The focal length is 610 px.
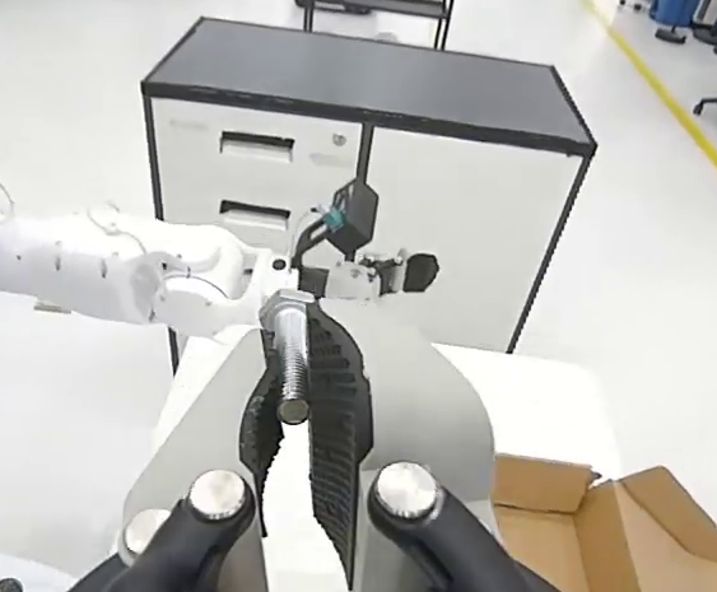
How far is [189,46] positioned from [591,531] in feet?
3.395

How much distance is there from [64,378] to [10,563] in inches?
32.15

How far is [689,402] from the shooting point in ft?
6.058

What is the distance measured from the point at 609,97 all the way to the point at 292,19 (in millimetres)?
2029

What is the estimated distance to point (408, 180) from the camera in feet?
3.512

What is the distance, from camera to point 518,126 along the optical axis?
102.1 cm

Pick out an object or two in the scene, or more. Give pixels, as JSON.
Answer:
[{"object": "bolt", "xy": [292, 357]}]

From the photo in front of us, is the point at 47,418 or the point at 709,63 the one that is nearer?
the point at 47,418

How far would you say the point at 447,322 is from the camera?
4.092 ft

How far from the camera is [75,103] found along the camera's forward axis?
2859 millimetres

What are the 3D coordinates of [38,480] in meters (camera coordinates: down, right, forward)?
(0.428, -0.757, 1.389)

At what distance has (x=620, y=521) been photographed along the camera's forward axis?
25.24 inches

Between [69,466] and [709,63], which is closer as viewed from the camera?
[69,466]

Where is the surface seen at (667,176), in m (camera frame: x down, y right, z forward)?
(-0.584, 1.477, 3.007)

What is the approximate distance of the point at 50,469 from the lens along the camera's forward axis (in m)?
1.413

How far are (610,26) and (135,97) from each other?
3.747 metres

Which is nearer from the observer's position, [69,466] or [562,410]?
[562,410]

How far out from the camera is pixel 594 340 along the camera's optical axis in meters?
2.027
